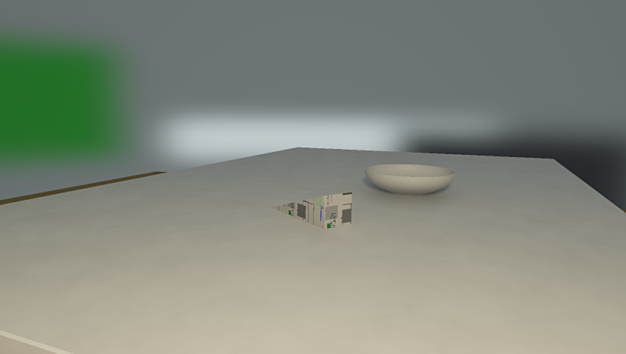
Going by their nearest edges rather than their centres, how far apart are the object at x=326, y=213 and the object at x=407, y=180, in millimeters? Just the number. 164
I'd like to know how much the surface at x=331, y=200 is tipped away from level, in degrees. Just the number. 90
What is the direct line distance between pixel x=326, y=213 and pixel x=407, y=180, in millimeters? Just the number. 238
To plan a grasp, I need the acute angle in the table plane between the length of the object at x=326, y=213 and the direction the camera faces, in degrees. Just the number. 34
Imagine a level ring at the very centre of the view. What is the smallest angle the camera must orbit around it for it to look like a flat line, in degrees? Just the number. 9
